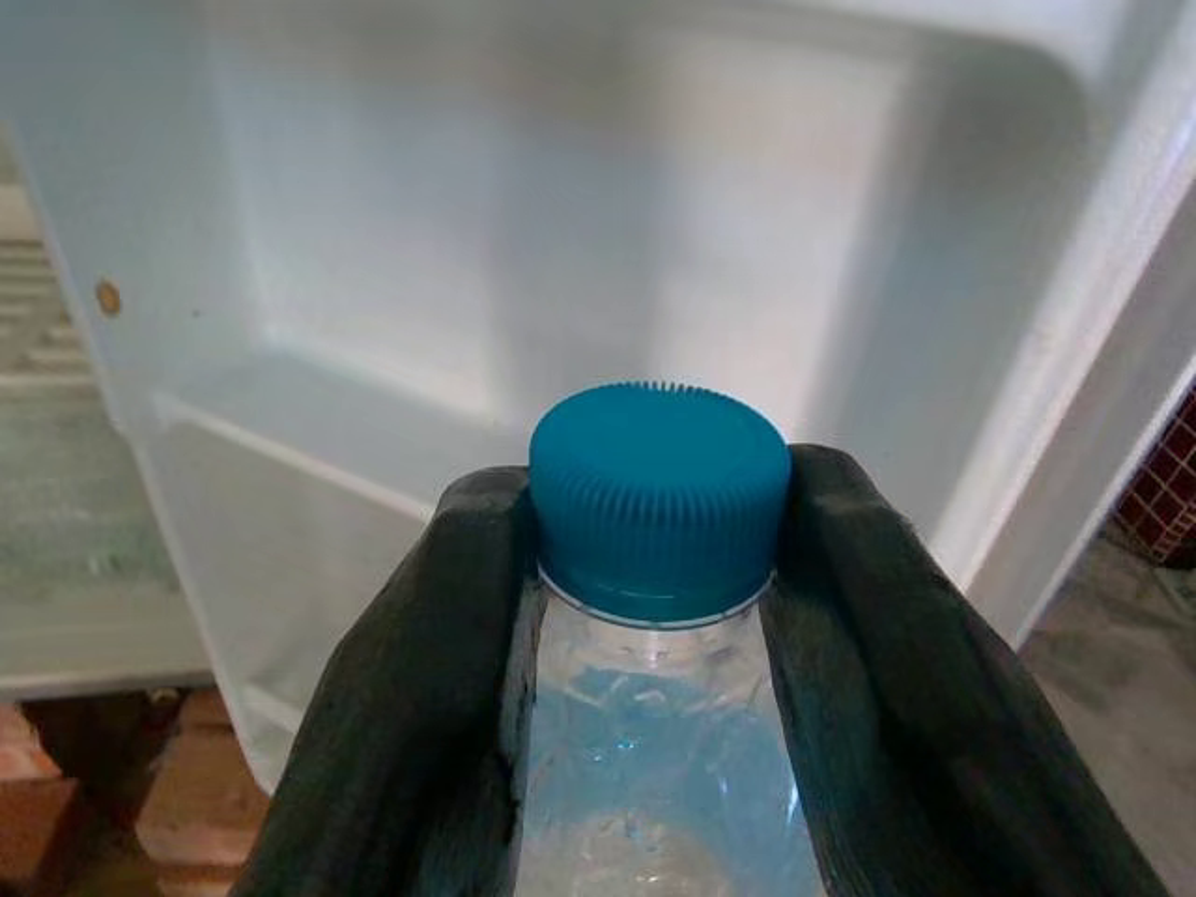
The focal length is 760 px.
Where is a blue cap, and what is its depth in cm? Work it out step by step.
Position in the image: (658, 494)
Endpoints: (533, 505), (783, 505)
Size in the image = 783 − 533 = 250 px
Real size ≈ 2.7 cm
Distance from the camera = focal length × real size / size in the image = 760 × 2.7 / 250 = 8.2 cm
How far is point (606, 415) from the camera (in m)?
0.09
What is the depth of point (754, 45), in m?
0.21
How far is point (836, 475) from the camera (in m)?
0.08
